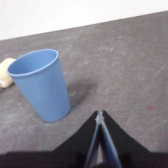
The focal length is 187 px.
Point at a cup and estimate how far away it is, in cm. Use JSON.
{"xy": [42, 85], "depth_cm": 27.6}
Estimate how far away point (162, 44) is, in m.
0.469
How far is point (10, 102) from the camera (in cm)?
41.2
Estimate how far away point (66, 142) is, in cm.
8.2
